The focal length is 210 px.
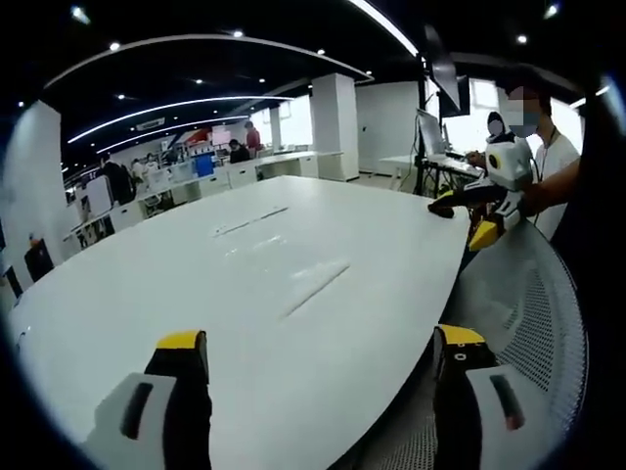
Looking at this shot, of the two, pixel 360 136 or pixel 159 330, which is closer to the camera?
pixel 159 330

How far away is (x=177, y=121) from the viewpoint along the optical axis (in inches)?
183.48

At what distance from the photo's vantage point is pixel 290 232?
1.861 feet

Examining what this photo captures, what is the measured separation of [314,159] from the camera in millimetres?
3532

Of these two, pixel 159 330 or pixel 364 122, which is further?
pixel 364 122

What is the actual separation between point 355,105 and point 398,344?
5.093 meters

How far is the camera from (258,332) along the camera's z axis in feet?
0.881

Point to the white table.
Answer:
[127,294]

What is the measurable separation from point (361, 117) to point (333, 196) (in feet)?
15.830

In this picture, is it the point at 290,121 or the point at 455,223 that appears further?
the point at 290,121

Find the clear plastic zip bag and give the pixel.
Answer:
[284, 264]

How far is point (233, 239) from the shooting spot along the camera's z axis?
55.3 cm

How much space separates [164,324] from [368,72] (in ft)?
18.103

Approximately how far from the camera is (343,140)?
4.159m

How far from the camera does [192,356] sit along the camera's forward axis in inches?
2.69

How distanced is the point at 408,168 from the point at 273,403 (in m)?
2.401

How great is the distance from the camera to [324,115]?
13.534 ft

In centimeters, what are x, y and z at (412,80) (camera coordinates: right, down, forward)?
(220.2, -362.6, 347.5)

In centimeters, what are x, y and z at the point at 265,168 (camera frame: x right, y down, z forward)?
(-100.6, -126.5, 371.5)
